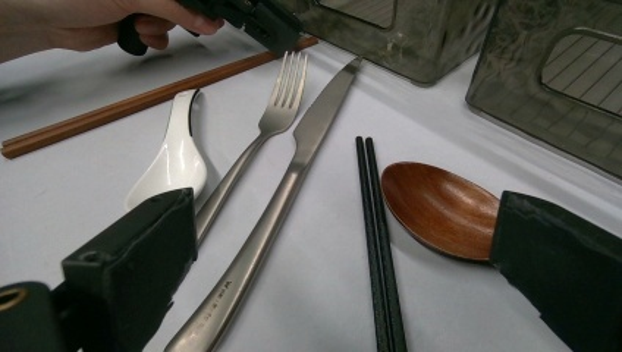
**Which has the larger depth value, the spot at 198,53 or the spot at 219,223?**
The spot at 198,53.

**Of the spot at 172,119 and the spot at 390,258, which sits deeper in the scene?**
The spot at 172,119.

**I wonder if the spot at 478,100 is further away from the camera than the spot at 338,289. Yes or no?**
Yes.

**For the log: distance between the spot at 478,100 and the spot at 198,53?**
About 23.9 cm.

